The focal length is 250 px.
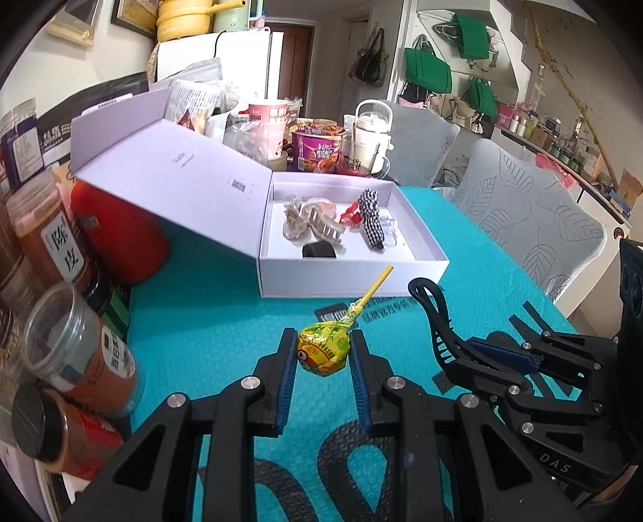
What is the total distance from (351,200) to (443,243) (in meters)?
0.17

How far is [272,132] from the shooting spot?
41.9 cm

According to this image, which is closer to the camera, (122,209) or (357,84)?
(122,209)

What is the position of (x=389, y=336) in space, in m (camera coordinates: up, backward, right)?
(-0.067, -0.242, 0.071)

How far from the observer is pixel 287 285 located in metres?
0.25

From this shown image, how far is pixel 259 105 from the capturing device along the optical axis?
37.4 cm

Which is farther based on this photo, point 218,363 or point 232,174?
point 232,174

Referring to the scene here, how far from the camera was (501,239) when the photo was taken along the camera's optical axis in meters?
0.47

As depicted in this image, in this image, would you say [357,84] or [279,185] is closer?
[279,185]

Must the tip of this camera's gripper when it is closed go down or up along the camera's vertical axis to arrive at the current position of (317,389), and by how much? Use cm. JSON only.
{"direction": "down", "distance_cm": 6.6}

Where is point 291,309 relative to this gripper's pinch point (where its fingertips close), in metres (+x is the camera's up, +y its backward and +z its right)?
(-0.004, -0.124, -0.030)

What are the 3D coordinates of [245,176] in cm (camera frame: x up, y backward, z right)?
(12.6, -30.0, -9.9)

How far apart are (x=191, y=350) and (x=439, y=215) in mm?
466

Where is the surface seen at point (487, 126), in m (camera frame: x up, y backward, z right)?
(1.466, -1.732, 1.679)

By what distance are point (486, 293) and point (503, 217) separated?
11.90 inches

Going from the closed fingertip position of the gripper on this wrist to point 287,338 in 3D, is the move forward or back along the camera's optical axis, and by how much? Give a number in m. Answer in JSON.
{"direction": "back", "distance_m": 0.026}

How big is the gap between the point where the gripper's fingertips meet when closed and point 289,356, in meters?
0.04

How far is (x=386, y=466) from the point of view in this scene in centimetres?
14.8

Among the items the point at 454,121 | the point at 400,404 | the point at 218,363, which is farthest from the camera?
the point at 454,121

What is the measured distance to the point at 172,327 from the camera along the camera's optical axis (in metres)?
0.22

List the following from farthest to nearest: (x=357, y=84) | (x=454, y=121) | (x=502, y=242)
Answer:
(x=357, y=84), (x=454, y=121), (x=502, y=242)

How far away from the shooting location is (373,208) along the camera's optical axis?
1.089ft

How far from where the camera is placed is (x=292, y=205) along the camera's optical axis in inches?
13.47

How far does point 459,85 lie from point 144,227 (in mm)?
2561

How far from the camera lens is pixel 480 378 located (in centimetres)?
9.9

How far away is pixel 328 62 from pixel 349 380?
3.49 m

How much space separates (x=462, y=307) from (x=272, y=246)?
263mm
